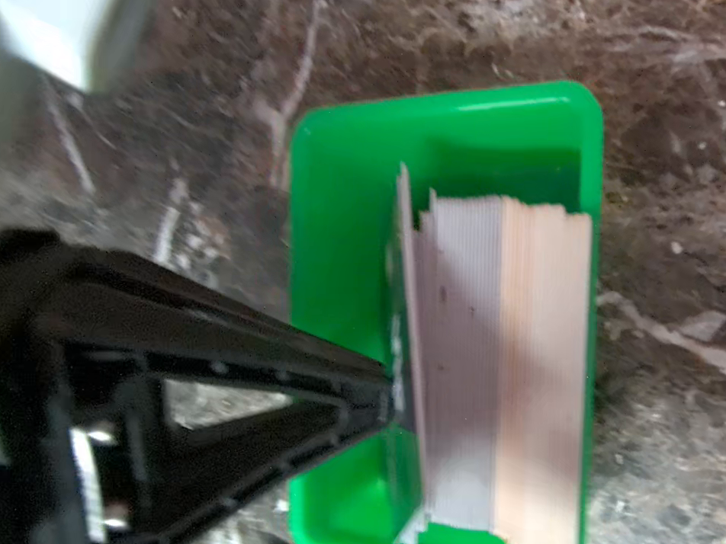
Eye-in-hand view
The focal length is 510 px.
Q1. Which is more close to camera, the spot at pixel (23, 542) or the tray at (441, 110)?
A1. the spot at pixel (23, 542)

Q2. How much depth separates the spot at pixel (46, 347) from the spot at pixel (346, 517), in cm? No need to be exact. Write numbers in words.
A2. six centimetres

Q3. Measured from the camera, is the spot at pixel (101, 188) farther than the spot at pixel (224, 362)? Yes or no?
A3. yes

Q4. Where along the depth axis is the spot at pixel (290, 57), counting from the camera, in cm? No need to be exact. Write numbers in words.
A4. twenty-three centimetres

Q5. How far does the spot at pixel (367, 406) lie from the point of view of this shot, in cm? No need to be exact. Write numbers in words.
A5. fifteen centimetres

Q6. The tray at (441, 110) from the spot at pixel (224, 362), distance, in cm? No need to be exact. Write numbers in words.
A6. eight centimetres

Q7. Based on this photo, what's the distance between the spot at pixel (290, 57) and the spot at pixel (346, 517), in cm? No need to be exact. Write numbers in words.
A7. seventeen centimetres

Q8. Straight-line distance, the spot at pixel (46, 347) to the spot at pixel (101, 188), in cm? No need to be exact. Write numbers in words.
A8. nineteen centimetres

